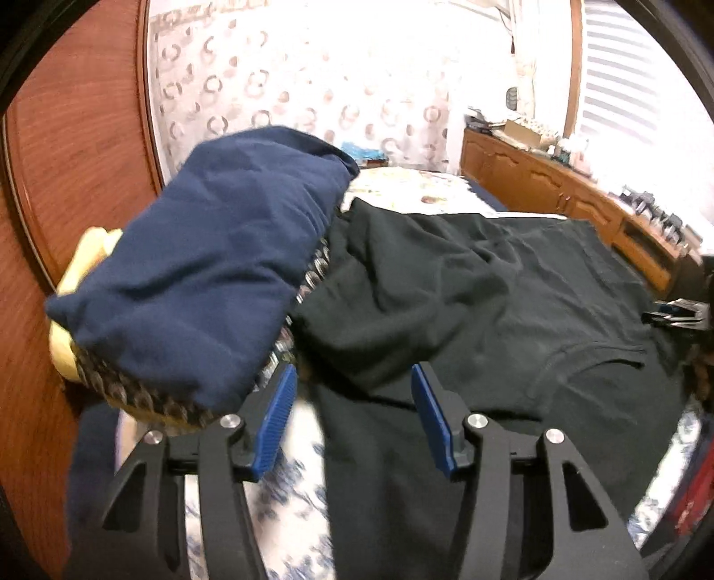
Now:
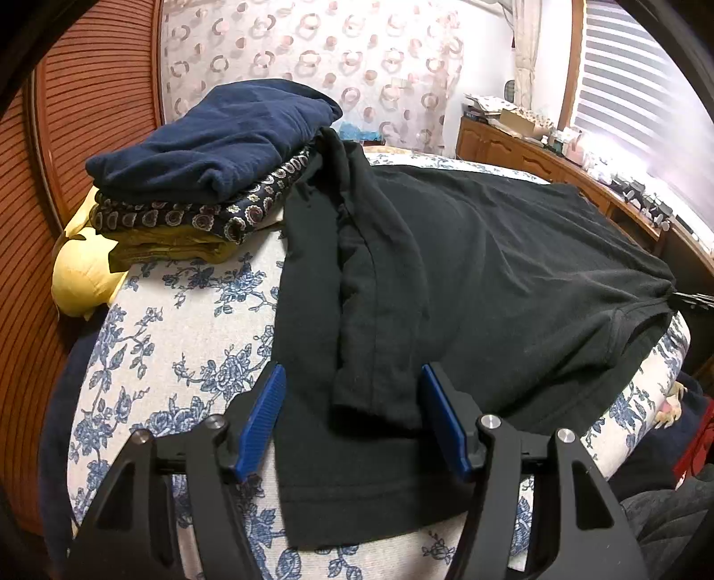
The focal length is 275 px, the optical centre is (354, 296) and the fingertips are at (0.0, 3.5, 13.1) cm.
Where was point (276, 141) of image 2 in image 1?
[286, 271]
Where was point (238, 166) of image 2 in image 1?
[238, 355]
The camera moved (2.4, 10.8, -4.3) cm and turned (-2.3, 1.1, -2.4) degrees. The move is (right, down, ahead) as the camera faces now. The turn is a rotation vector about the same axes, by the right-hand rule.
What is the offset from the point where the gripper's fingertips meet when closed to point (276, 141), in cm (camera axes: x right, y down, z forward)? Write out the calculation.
Match in image 1: (286, 271)
Lens distortion: too large to triangulate
Depth by eye ≈ 20.0 cm
Right of the camera ≈ -6.6 cm
Down from the camera ≈ -13.2 cm
Offset = (right, down, depth) − fingertips = (-6.6, -13.2, 20.0) − (0.0, 3.5, 13.1) = (-6.6, -16.7, 6.9) cm
Between the fingers? no
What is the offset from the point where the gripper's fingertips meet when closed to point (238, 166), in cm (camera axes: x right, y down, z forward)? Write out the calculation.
Match in image 1: (238, 355)
Lens distortion: too large to triangulate
Depth by eye ≈ 15.7 cm
Right of the camera ≈ -7.7 cm
Down from the camera ≈ -8.7 cm
Offset = (right, down, depth) − fingertips = (-7.7, -8.7, 15.7) − (0.0, 3.5, 13.1) = (-7.7, -12.2, 2.6) cm
Between the fingers? no
